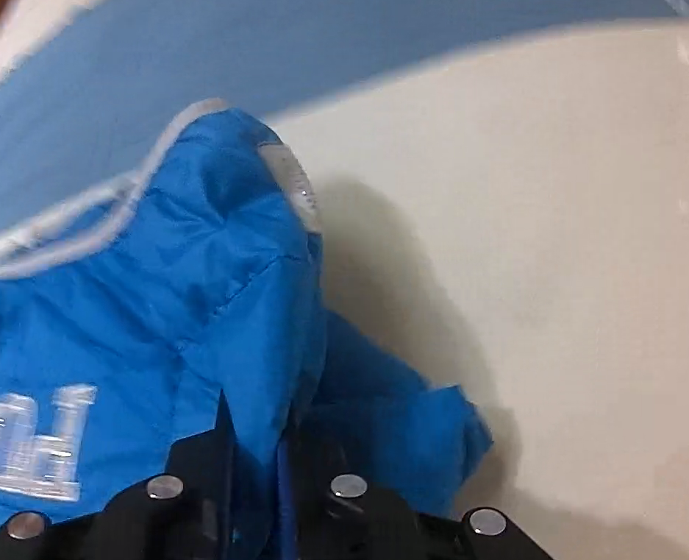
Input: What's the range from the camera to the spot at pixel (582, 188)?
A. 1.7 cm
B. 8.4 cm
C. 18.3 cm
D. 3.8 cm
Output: C
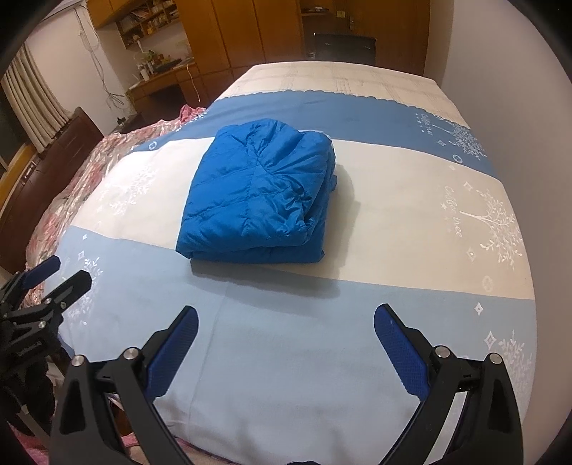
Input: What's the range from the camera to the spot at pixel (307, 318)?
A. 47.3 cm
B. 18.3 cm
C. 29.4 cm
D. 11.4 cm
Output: C
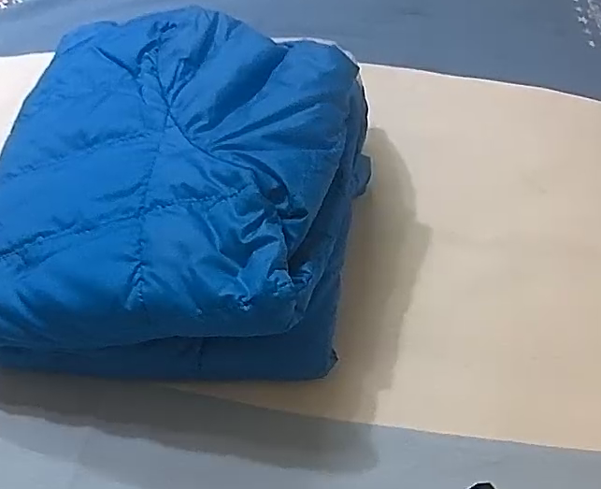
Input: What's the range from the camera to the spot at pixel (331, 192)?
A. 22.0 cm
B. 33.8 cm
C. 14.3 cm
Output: B
